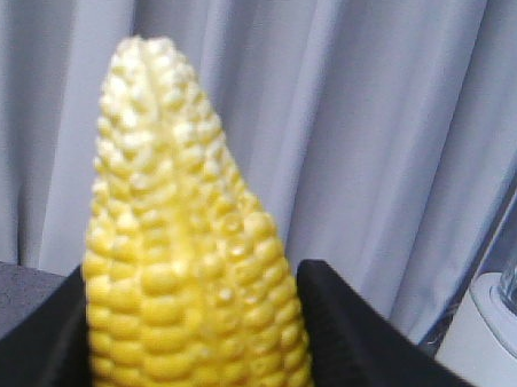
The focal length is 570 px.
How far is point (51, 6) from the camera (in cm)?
68.7
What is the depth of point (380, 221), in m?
0.743
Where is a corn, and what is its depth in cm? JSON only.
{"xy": [201, 356], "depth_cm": 8.1}
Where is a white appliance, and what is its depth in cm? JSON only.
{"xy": [509, 339], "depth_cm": 58.8}
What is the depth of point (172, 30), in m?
0.685
